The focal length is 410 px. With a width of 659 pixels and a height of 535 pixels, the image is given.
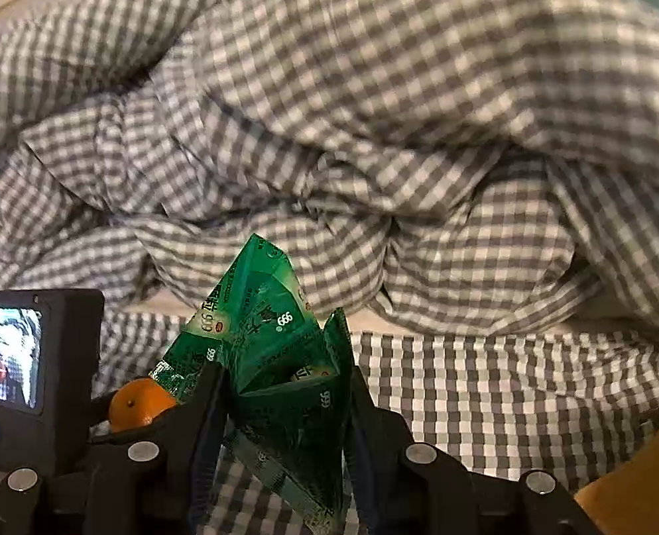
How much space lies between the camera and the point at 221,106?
0.295m

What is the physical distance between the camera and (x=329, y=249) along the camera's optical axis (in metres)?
0.368

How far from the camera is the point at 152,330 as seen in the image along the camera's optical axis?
1.314ft

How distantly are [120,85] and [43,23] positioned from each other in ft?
0.428

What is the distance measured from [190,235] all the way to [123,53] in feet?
0.694

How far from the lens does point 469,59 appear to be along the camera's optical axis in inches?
9.12

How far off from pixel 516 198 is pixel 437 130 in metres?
0.093

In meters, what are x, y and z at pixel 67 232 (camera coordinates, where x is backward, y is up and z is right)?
(-0.439, 0.045, -0.326)

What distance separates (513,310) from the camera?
330 millimetres

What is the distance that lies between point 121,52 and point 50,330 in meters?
0.342

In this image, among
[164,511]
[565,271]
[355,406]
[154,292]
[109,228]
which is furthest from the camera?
[154,292]

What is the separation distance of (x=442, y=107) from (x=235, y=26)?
6.68 inches

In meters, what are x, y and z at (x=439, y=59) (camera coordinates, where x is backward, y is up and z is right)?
(-0.239, 0.136, 0.075)

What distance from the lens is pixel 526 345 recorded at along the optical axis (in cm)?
33.3

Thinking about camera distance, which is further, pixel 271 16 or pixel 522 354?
pixel 522 354

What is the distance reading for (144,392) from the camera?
24.8 centimetres

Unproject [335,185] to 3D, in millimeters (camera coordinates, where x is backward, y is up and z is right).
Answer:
(-322, 65, 5)

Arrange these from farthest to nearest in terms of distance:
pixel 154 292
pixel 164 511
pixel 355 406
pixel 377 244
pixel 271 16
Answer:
pixel 154 292 → pixel 377 244 → pixel 271 16 → pixel 355 406 → pixel 164 511

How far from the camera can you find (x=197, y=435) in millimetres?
77

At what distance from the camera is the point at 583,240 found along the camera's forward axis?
0.279 metres

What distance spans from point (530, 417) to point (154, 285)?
425 millimetres

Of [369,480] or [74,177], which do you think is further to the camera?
[74,177]
